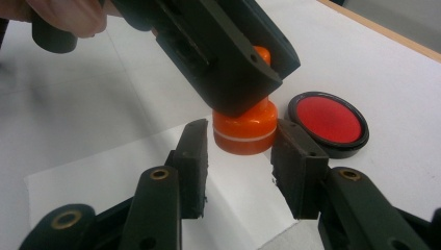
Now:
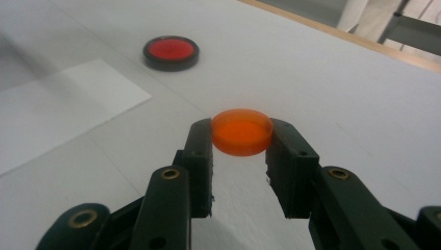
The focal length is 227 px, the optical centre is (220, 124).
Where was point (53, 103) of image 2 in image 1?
hidden
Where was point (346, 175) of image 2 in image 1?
on the gripper
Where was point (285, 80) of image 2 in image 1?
out of view
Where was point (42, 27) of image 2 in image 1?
[157, 46]
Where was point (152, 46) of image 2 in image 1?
[300, 107]
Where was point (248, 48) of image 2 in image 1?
[428, 128]
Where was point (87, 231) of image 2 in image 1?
on the gripper
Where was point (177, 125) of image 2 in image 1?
out of view
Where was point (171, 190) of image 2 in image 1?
on the gripper
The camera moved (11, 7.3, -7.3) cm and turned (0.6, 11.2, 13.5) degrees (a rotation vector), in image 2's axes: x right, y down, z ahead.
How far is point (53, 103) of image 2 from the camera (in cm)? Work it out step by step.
In image 1: hidden, so can't triangulate
Depth by eye ≈ 21.2 cm
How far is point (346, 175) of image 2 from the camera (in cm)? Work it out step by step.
In image 1: it moves with the camera, so can't triangulate
Depth by eye ≈ 6.7 cm
